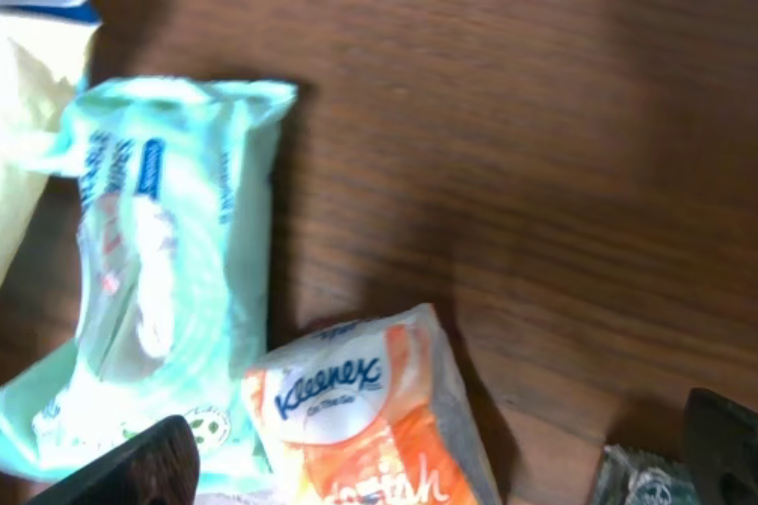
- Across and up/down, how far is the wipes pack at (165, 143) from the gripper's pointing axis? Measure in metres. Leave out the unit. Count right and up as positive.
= -0.068, 0.048
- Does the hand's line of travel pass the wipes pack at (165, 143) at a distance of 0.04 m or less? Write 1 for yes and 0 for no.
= 0
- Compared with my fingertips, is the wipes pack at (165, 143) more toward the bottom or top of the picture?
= top
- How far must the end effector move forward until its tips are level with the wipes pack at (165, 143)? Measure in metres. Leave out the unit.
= 0.057
